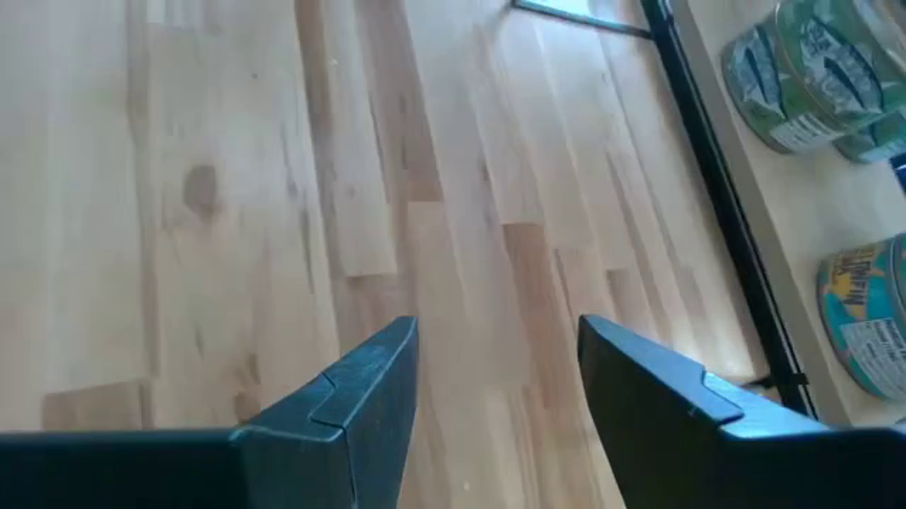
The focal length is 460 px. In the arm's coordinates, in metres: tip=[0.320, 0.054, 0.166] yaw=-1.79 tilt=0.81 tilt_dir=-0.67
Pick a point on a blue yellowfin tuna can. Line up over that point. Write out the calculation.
Blue yellowfin tuna can: at (859, 275)
Where the gripper would land: (348, 385)
Gap right in the image ~ 0.218 m
Gap up in the image ~ 0.051 m
Image right, in the arm's axes = (cos(yaw), sin(yaw)) = (cos(-1.79), sin(-1.79)) = (-0.217, -0.976)
Image up, in the arm's axes = (-sin(yaw), cos(yaw)) = (0.976, -0.217)
Move = gap right * image right + gap up * image up = 0.218 * (-0.217, -0.976) + 0.051 * (0.976, -0.217) = (0.002, -0.224) m
New position = tip + move = (0.320, 0.054) + (0.002, -0.224) = (0.322, -0.170) m
Length of the move = sqrt(0.002**2 + (-0.224)**2) = 0.224 m
Lined up already (within 0.02 m)? 0.224 >= 0.02, so no
